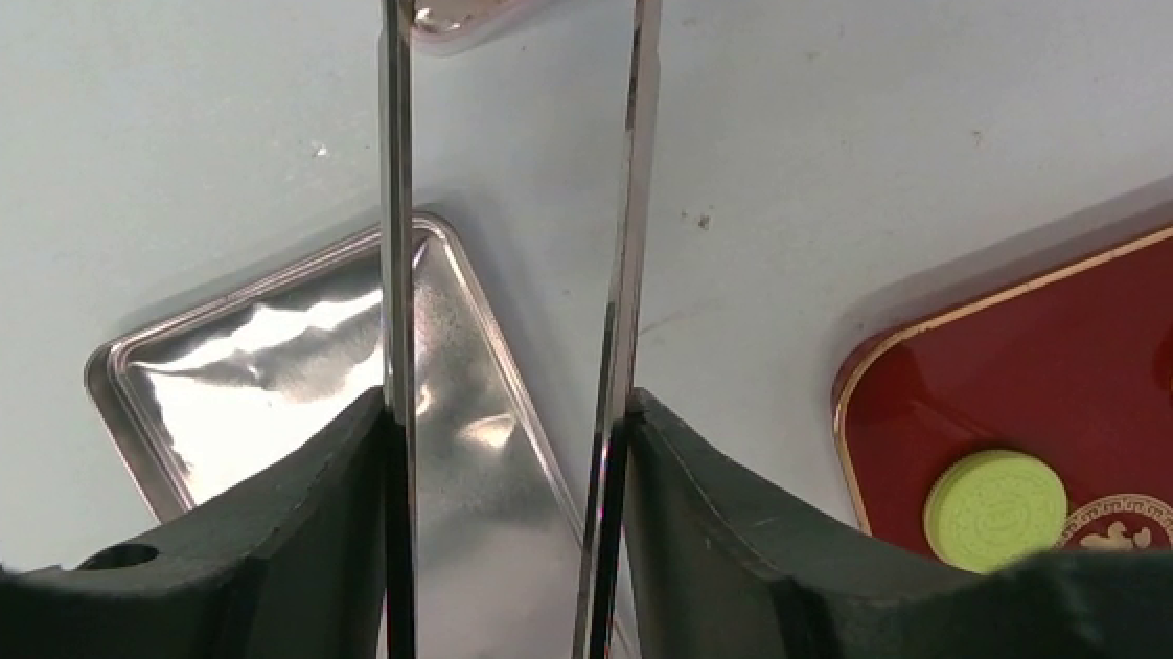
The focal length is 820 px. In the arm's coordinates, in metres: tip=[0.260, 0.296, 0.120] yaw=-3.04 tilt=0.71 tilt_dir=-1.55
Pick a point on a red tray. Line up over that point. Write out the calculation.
Red tray: at (1050, 367)
Going straight down, the gripper lands at: (487, 301)
Gap right in the image ≈ 0.181 m
Gap up in the image ≈ -0.025 m
Image right, in the arm's axes = (cos(yaw), sin(yaw)) = (cos(-3.04), sin(-3.04)) = (-0.995, -0.101)
Image up, in the arm's axes = (-sin(yaw), cos(yaw)) = (0.101, -0.995)
Move = gap right · image right + gap up · image up = 0.181 · (-0.995, -0.101) + (-0.025) · (0.101, -0.995) = (-0.183, 0.007) m
New position = tip + move = (0.260, 0.296) + (-0.183, 0.007) = (0.077, 0.303) m
Distance to move = √((-0.183)² + 0.007²) = 0.183 m
Lined up already (within 0.02 m)? 0.183 ≥ 0.02, so no
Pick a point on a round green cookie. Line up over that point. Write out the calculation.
Round green cookie: at (994, 511)
Going straight down, the gripper lands at: (487, 301)
Gap right in the image ≈ 0.164 m
Gap up in the image ≈ -0.072 m
Image right, in the arm's axes = (cos(yaw), sin(yaw)) = (cos(-3.04), sin(-3.04)) = (-0.995, -0.101)
Image up, in the arm's axes = (-sin(yaw), cos(yaw)) = (0.101, -0.995)
Move = gap right · image right + gap up · image up = 0.164 · (-0.995, -0.101) + (-0.072) · (0.101, -0.995) = (-0.170, 0.055) m
New position = tip + move = (0.260, 0.296) + (-0.170, 0.055) = (0.090, 0.351) m
Distance to move = √((-0.170)² + 0.055²) = 0.179 m
Lined up already (within 0.02 m)? 0.179 ≥ 0.02, so no
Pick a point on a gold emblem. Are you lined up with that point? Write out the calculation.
Gold emblem: at (1128, 521)
Going straight down, the gripper lands at: (487, 301)
Gap right in the image ≈ 0.219 m
Gap up in the image ≈ -0.082 m
Image right, in the arm's axes = (cos(yaw), sin(yaw)) = (cos(-3.04), sin(-3.04)) = (-0.995, -0.101)
Image up, in the arm's axes = (-sin(yaw), cos(yaw)) = (0.101, -0.995)
Move = gap right · image right + gap up · image up = 0.219 · (-0.995, -0.101) + (-0.082) · (0.101, -0.995) = (-0.226, 0.059) m
New position = tip + move = (0.260, 0.296) + (-0.226, 0.059) = (0.034, 0.355) m
Distance to move = √((-0.226)² + 0.059²) = 0.234 m
Lined up (within 0.02 m)? 0.234 ≥ 0.02, so no
